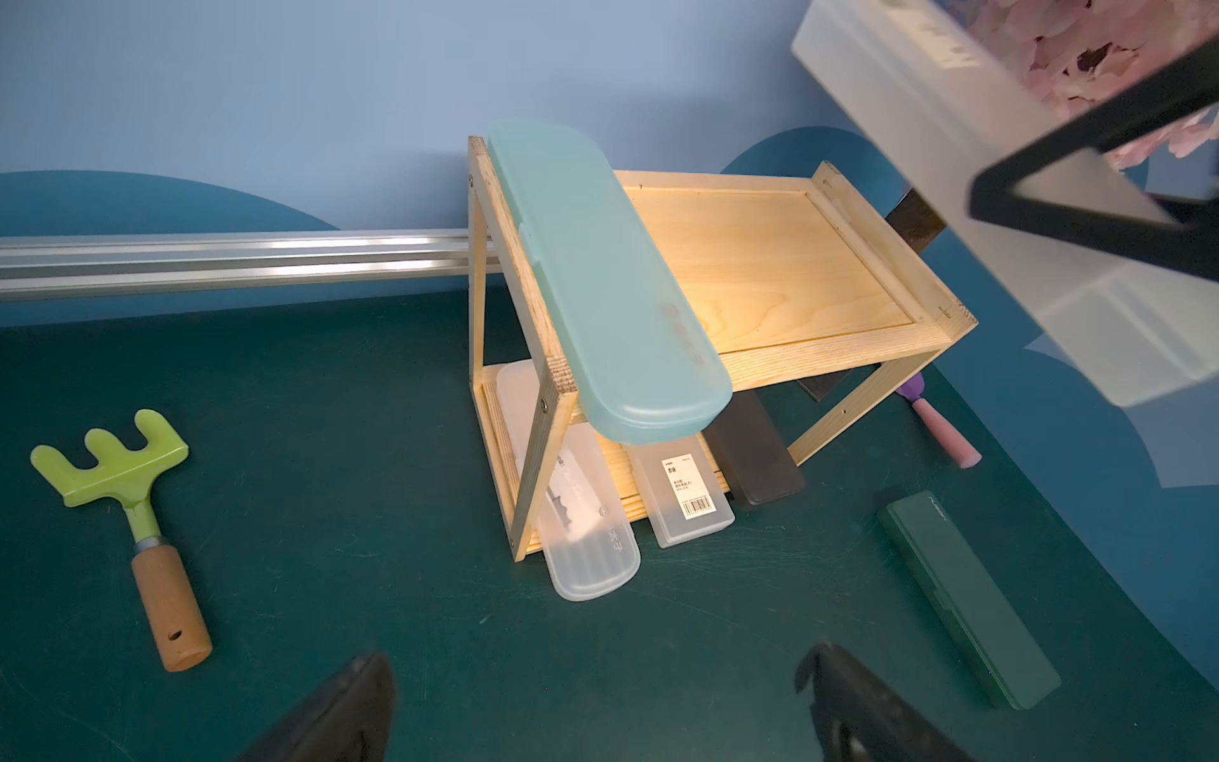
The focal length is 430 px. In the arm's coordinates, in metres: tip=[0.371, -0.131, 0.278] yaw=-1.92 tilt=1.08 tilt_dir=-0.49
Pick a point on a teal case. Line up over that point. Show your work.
Teal case: pixel (654, 382)
Going straight down, the gripper lands at: (510, 694)
Gap right in the picture ≈ 0.031 m
Gap up in the picture ≈ 0.096 m
Picture right, in the arm's axes = (cos(yaw), sin(yaw)) = (cos(-1.92), sin(-1.92)) = (-0.342, -0.940)
Picture up, in the arm's axes = (-sin(yaw), cos(yaw)) = (0.940, -0.342)
Move = gap right × picture right + gap up × picture up = 0.031 × (-0.342, -0.940) + 0.096 × (0.940, -0.342) = (0.080, -0.062) m
Goal = tip + move = (0.371, -0.131) + (0.080, -0.062) = (0.451, -0.193) m
Distance to move = √(0.080² + (-0.062)²) = 0.101 m
Already lined up (within 0.02 m)? 0.101 ≥ 0.02, so no
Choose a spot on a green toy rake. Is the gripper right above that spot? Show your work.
Green toy rake: pixel (124, 472)
Going straight down, the gripper lands at: (510, 694)
Gap right in the picture ≈ -0.286 m
Gap up in the picture ≈ 0.125 m
Picture right, in the arm's axes = (cos(yaw), sin(yaw)) = (cos(-1.92), sin(-1.92)) = (-0.342, -0.940)
Picture up, in the arm's axes = (-sin(yaw), cos(yaw)) = (0.940, -0.342)
Move = gap right × picture right + gap up × picture up = -0.286 × (-0.342, -0.940) + 0.125 × (0.940, -0.342) = (0.215, 0.226) m
Goal = tip + move = (0.371, -0.131) + (0.215, 0.226) = (0.586, 0.095) m
Distance to move = √(0.215² + 0.226²) = 0.312 m
Lined up (within 0.02 m)? 0.312 ≥ 0.02, so no
